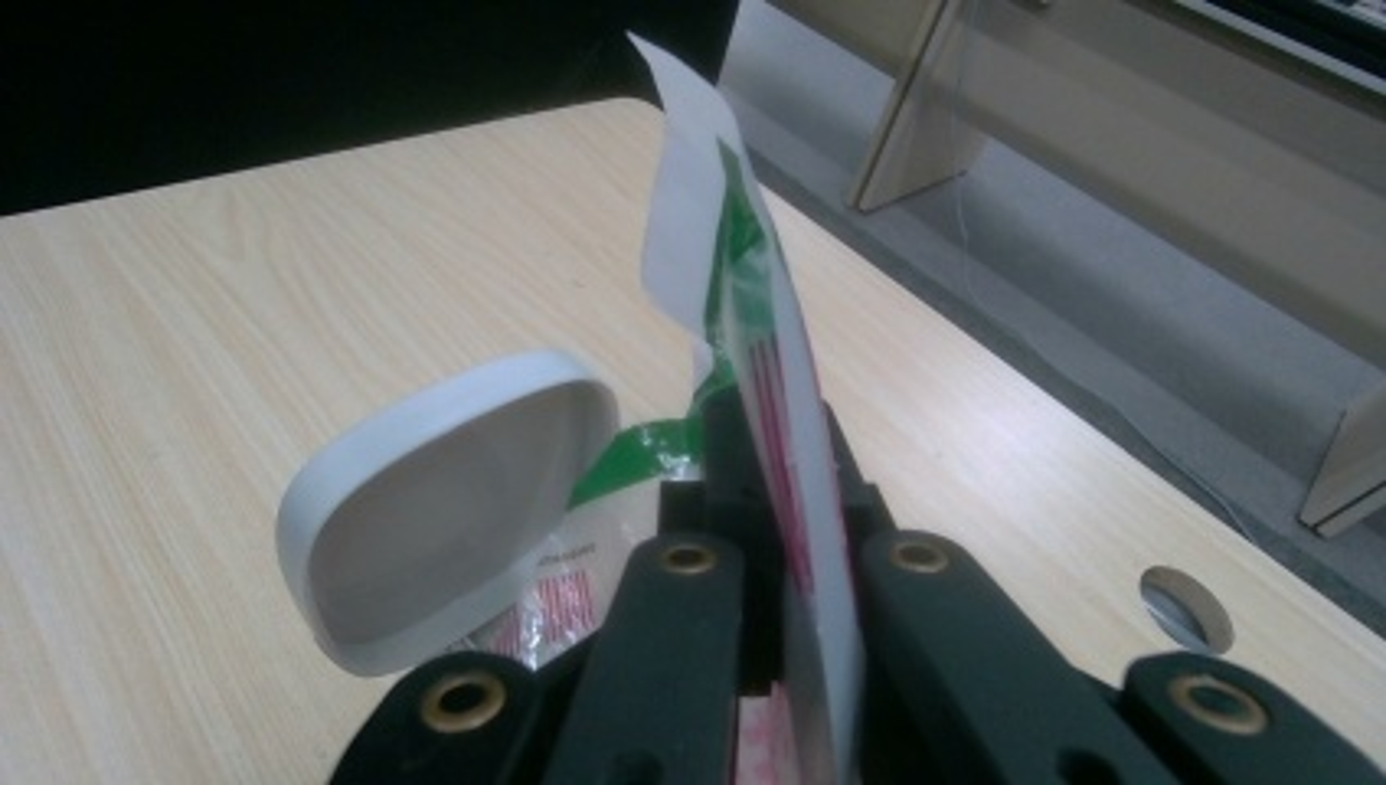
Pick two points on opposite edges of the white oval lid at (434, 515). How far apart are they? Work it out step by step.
Physical span ≈ 7.2 cm
Endpoints: (300, 601), (617, 399)
Span in the image = √((617 - 300)² + (601 - 399)²) = 376 px
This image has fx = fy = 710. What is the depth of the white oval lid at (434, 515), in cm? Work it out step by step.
Depth = focal length · physical span / span in the image = 710 · 7.2 / 376 = 13.6 cm
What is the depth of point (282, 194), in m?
0.425
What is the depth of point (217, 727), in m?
0.241
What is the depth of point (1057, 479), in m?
0.412
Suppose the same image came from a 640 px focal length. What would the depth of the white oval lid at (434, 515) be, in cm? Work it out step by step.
Depth = focal length · physical span / span in the image = 640 · 7.2 / 376 = 12.3 cm
